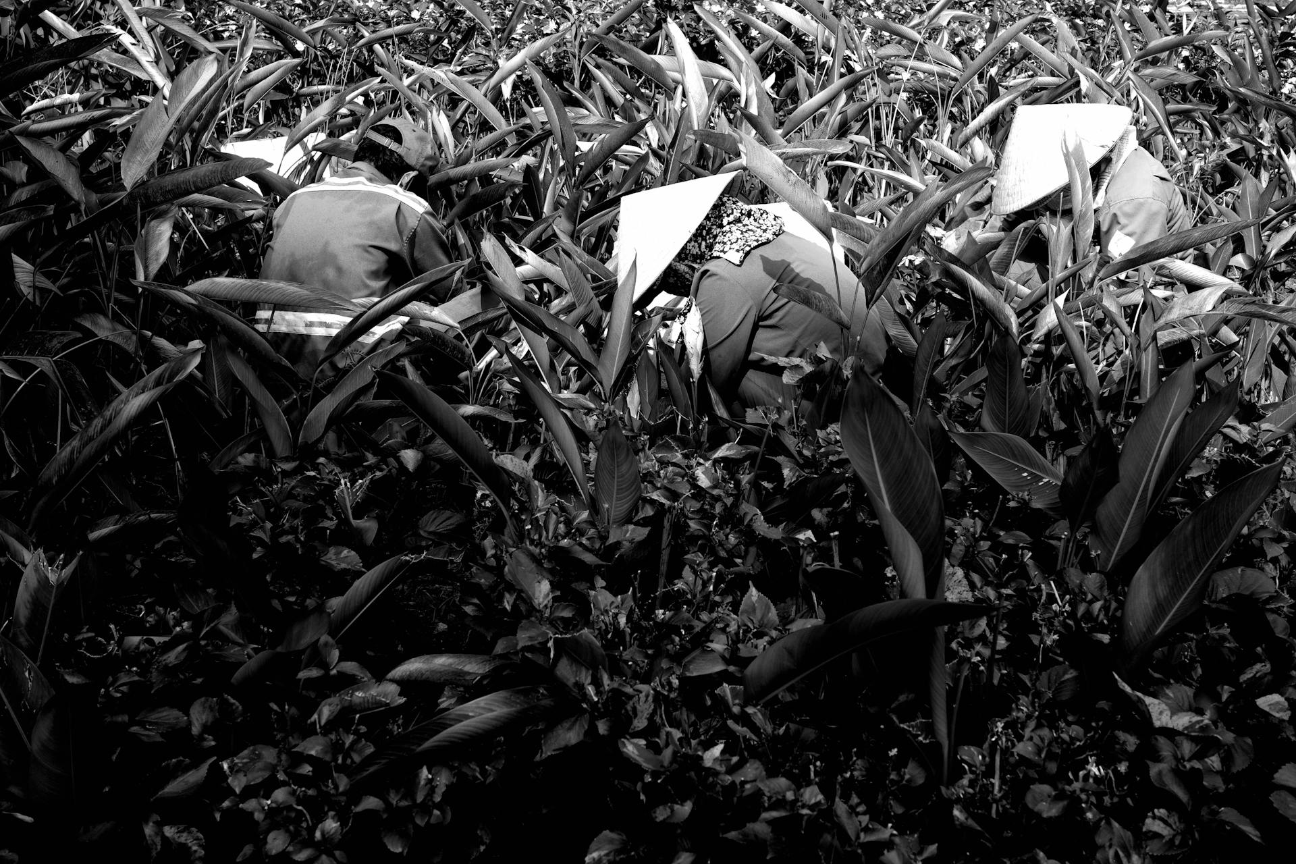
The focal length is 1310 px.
1. Can you tell whether the person wearing conical hat at pixel x=744, y=283 is broader than 0.9 m?
(A) No
(B) Yes
A
2. Can you tell whether the person wearing baseball cap at pixel x=352, y=242 is broader than 1 m?
(A) No
(B) Yes
A
3. Longest visible extent of the conical straw hat at pixel x=1046, y=153?
(A) 0.87 m
(B) 0.40 m
B
4. The patterned cloth on head at pixel x=721, y=239 — depth?
(A) 3.09 m
(B) 5.31 m
A
